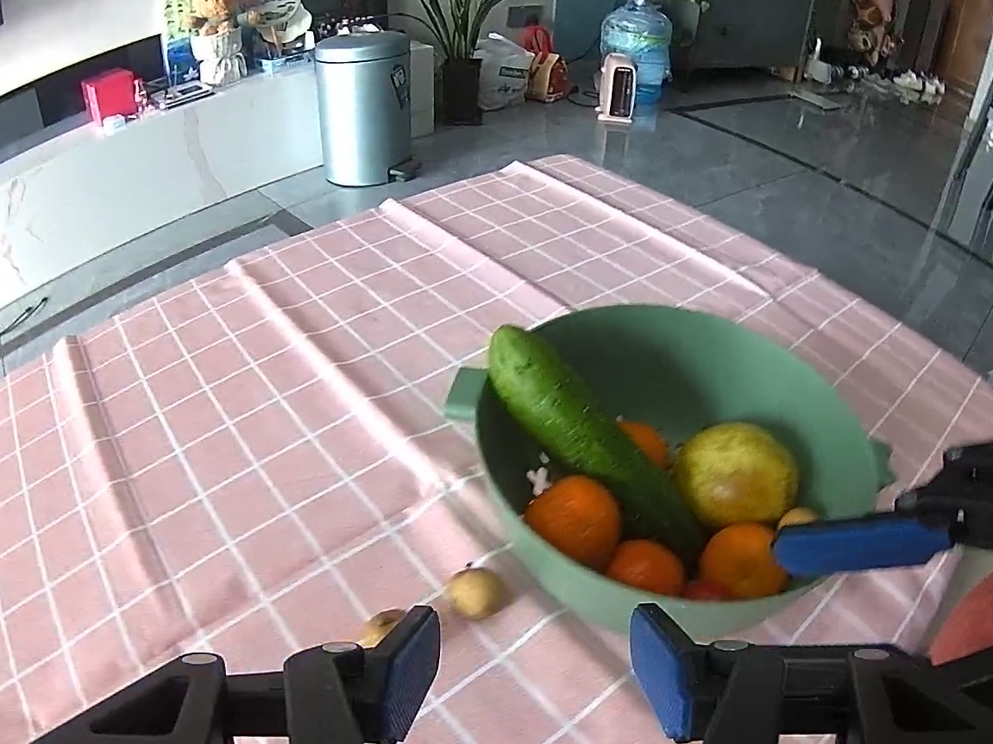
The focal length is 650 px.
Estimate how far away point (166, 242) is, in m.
1.338
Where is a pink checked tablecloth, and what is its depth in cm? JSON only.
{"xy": [186, 452], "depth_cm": 36.4}
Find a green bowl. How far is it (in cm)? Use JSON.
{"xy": [790, 374], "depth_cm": 33.6}
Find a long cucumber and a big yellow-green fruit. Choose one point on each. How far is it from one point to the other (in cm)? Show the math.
Long cucumber: at (583, 434), depth ≈ 28.8 cm
Big yellow-green fruit: at (738, 473), depth ≈ 30.6 cm
Difference in the image plane ≈ 8.0 cm
Depth difference = 30.6 − 28.8 = 1.8 cm
Total distance = √(difference in the image plane² + depth difference²) = √(8.0² + 1.8²) = 8.2 cm
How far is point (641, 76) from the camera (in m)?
2.116
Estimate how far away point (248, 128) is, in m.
1.395
